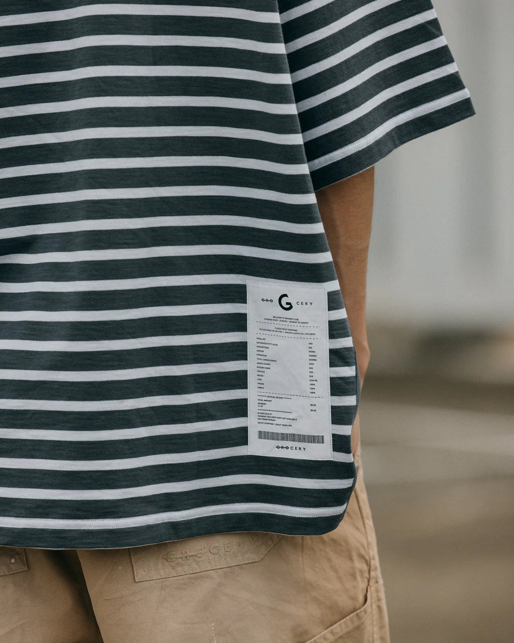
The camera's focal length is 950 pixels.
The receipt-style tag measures 85 mm across.
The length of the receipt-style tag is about 186 mm.
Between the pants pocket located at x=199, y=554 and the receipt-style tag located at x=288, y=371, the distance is 215 mm.
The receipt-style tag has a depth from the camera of 1019 mm.
